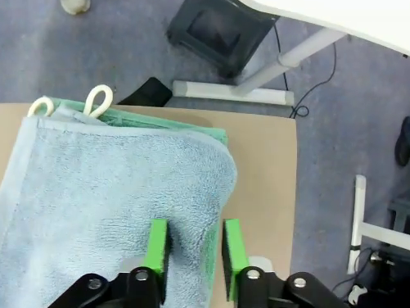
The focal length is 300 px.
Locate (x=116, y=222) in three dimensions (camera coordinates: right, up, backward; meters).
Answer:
(-0.059, -0.046, -0.189)

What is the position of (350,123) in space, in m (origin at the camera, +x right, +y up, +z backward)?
(0.719, 0.152, -1.332)

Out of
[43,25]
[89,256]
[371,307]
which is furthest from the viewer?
[371,307]

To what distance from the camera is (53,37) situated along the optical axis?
1.035 meters

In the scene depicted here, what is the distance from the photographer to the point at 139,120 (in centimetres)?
24.1

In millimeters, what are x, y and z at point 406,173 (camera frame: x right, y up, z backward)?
(1167, -106, -1429)

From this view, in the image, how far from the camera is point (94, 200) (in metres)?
0.196

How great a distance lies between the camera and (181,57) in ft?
3.764

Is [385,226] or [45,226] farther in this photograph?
[385,226]

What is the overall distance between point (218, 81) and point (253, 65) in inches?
7.23

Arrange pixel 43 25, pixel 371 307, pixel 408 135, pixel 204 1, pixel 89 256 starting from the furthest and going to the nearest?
pixel 408 135, pixel 371 307, pixel 43 25, pixel 204 1, pixel 89 256

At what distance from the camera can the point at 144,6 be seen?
3.688ft

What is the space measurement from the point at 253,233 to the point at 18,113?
0.245m

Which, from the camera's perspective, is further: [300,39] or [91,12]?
[300,39]

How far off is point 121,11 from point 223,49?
18.75 inches

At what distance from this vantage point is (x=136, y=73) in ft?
3.627

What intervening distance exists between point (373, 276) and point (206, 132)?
5.334 ft

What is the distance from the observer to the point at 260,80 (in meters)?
0.943

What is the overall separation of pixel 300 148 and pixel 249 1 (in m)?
1.051

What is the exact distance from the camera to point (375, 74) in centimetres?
138.3

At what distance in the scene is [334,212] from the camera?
1.305 meters

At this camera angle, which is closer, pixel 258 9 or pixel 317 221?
pixel 258 9

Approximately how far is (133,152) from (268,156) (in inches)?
5.30
